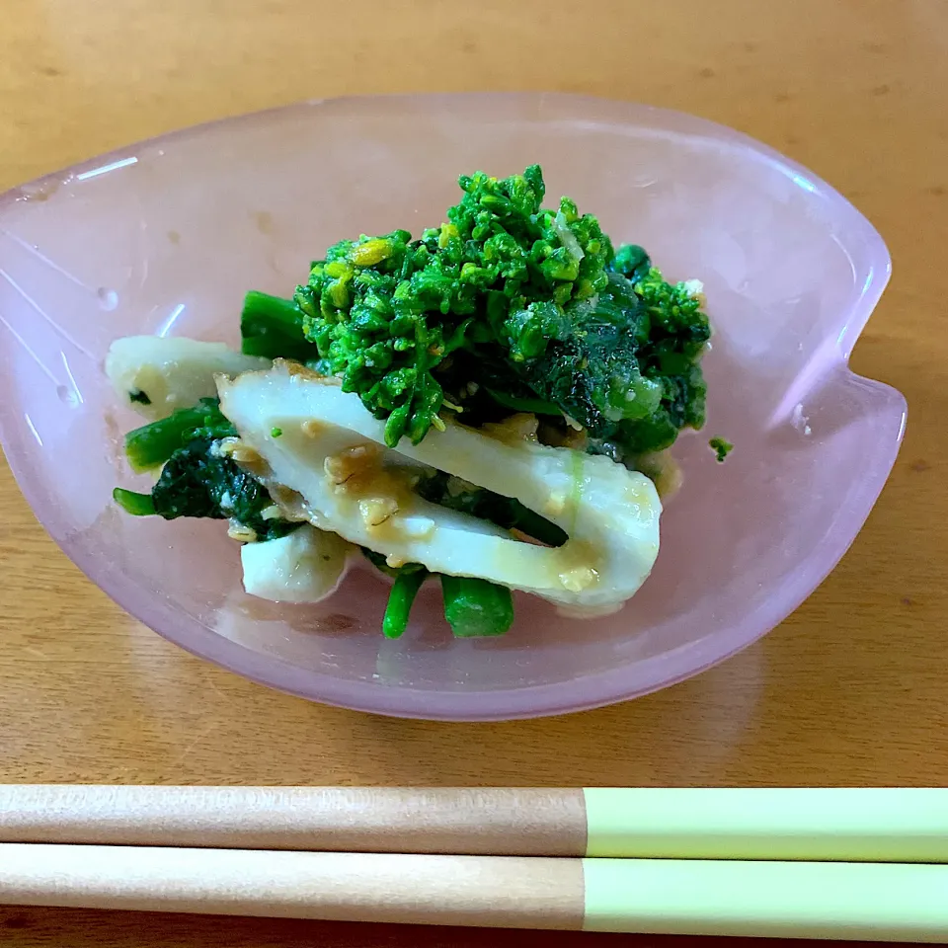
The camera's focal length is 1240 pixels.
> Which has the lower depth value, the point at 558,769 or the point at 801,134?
point at 558,769
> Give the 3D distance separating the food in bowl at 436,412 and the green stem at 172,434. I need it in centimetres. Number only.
4.4
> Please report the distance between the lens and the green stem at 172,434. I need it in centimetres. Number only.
17.7
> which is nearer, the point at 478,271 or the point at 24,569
point at 478,271
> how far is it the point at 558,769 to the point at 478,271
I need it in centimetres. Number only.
7.0
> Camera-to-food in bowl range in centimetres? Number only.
15.7
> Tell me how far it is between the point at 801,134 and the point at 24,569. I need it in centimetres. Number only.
15.4
